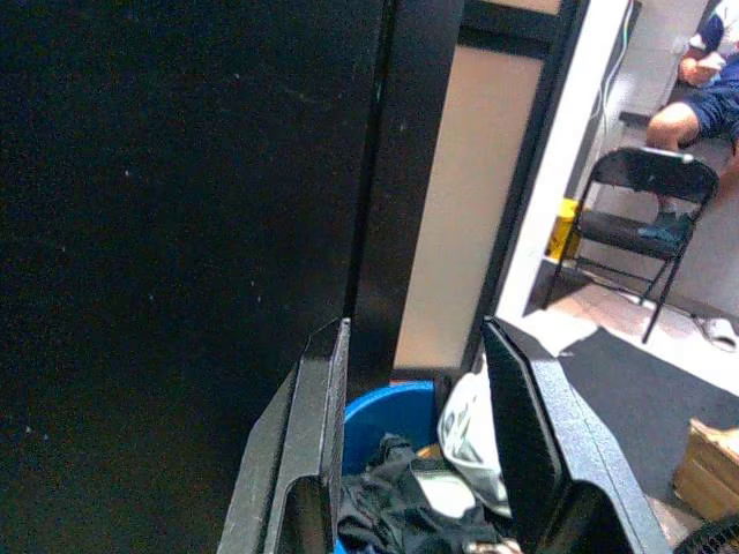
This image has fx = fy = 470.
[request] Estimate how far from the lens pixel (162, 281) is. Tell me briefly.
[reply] It's 35.3 cm away.
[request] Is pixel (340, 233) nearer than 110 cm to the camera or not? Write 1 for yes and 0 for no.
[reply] 1
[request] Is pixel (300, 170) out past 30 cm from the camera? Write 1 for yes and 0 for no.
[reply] 1
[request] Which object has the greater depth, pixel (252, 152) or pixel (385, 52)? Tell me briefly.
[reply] Pixel (385, 52), by depth.
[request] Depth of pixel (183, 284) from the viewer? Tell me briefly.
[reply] Close to 36.5 cm.
